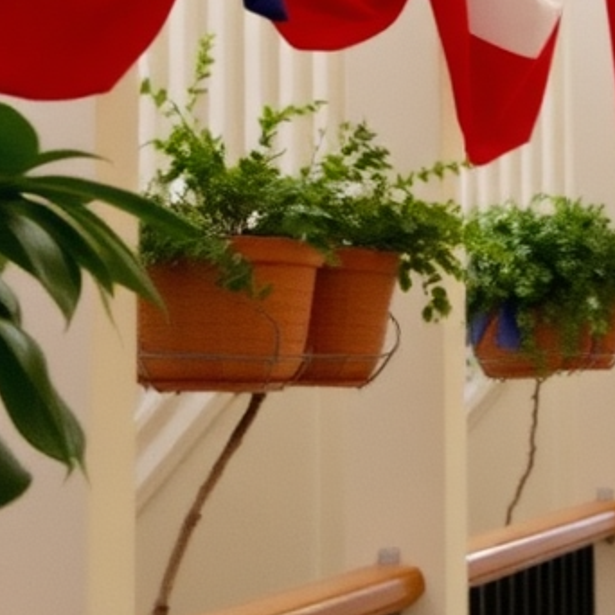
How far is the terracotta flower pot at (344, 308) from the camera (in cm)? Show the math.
Edge pixels: (365, 247), (329, 387)
Real size ≈ 15.1 cm
Apparent size = √((365 − 329)² + (387 − 247)²) = 145 px
Focal length ≈ 2410 px
Distance from the camera = focal length × real size / apparent size = 2410 × 15.1 / 145 = 251.0 cm
